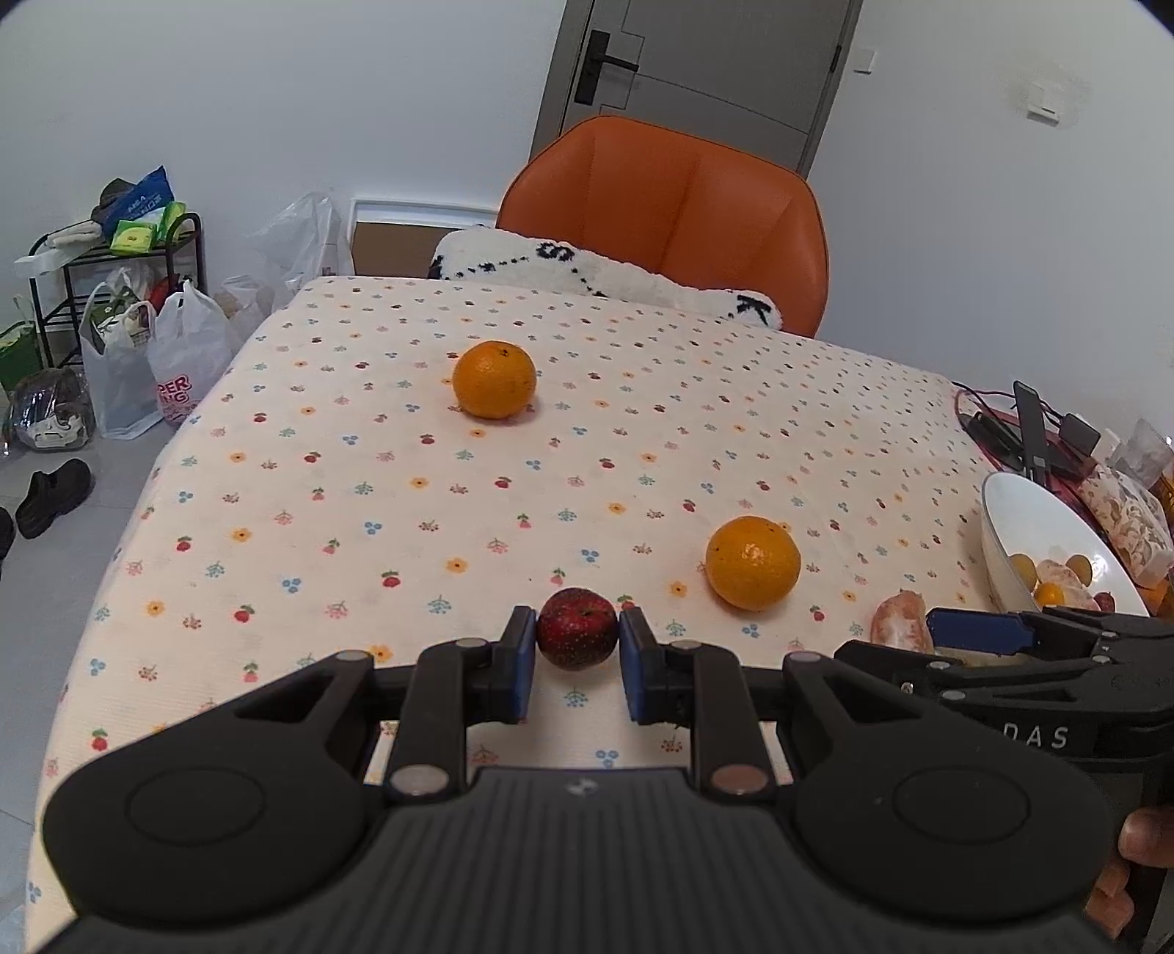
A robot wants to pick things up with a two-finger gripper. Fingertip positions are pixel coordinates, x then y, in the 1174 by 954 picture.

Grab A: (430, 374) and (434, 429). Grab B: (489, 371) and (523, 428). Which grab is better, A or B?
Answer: B

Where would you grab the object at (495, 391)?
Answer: [[412, 390], [569, 405]]

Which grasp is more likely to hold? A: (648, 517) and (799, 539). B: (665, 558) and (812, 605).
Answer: B

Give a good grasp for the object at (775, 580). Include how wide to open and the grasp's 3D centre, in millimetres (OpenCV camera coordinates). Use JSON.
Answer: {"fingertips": [[680, 542], [801, 621]], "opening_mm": 61, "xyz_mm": [66, 37, 217]}

